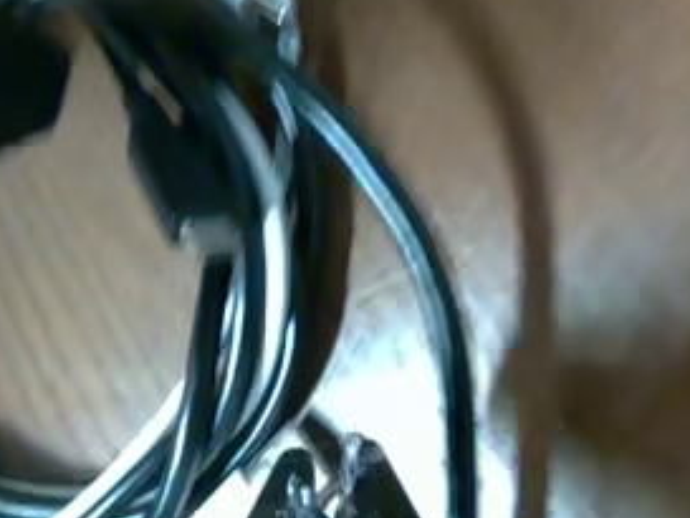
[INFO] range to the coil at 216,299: 5 in
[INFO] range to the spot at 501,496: 5 in
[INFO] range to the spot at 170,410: 5 in
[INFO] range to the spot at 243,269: 5 in
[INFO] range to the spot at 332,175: 5 in
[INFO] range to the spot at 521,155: 4 in
